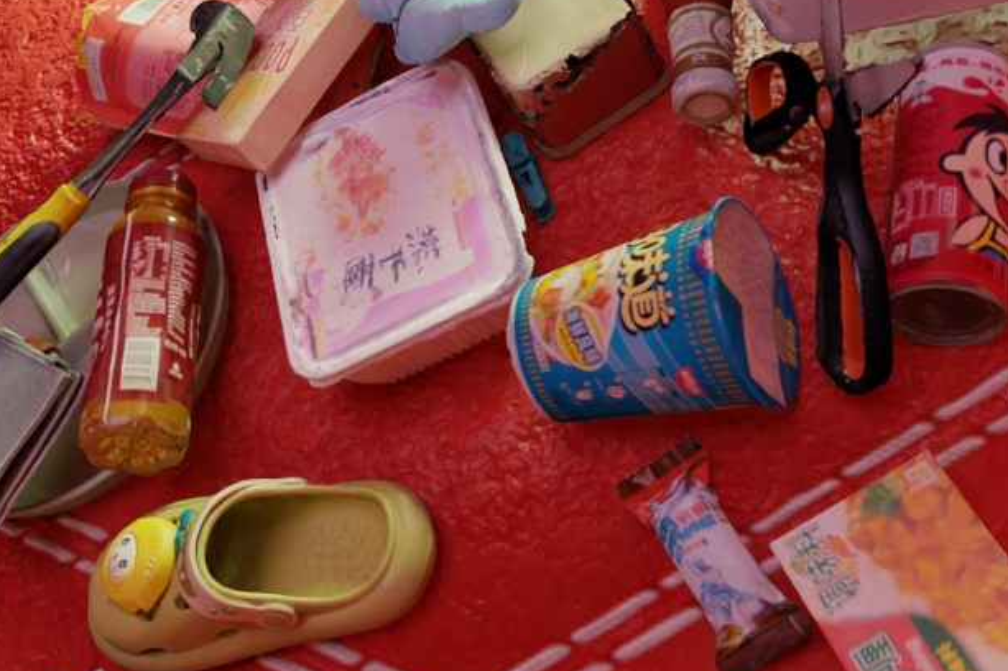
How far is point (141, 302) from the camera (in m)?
0.799
